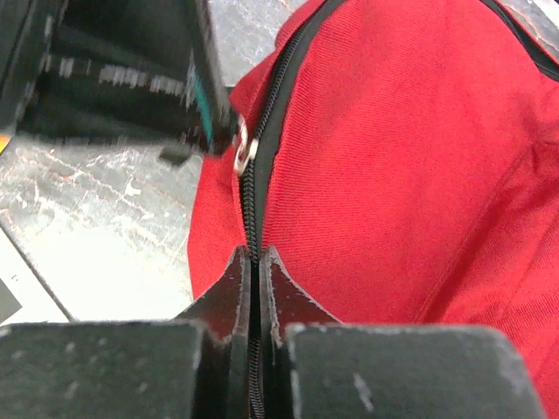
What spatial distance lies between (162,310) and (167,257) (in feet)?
0.124

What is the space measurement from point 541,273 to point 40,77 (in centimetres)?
31.4

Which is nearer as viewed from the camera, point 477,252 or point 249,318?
point 249,318

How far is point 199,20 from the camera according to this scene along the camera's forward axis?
10.0cm

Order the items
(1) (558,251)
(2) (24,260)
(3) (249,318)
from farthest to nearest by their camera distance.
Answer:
(1) (558,251), (2) (24,260), (3) (249,318)

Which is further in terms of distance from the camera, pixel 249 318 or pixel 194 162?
pixel 194 162

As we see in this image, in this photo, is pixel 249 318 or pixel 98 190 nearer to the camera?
pixel 249 318

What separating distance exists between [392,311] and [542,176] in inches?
6.38

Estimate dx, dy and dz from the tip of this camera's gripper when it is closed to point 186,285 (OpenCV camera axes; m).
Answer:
(-0.058, 0.038, 0.118)

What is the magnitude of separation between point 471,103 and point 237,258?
0.756 ft

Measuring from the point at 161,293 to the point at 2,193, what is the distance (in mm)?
134

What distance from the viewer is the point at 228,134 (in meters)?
0.142

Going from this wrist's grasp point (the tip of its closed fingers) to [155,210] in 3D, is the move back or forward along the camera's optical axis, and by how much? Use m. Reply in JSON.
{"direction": "forward", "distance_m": 0.121}

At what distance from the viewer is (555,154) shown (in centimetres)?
29.6

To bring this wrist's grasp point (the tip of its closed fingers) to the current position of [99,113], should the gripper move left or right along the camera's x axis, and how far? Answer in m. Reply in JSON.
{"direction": "left", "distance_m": 0.043}

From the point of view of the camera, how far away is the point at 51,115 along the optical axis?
9.4 centimetres

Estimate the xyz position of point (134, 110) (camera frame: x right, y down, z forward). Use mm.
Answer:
(-44, -30, 112)

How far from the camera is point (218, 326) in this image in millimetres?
73

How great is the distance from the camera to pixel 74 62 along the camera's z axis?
0.088m

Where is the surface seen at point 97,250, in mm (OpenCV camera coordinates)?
(-130, 30, 262)

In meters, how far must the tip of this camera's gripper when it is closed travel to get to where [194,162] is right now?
0.148

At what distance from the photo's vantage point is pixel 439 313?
25.7cm

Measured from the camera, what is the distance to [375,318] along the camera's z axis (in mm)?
243

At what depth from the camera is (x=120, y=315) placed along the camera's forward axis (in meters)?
0.260

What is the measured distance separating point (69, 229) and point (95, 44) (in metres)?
0.206

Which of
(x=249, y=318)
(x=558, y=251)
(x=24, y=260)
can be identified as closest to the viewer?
(x=249, y=318)

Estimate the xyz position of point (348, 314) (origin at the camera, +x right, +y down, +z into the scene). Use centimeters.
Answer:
(4.2, 6.5, 23.3)
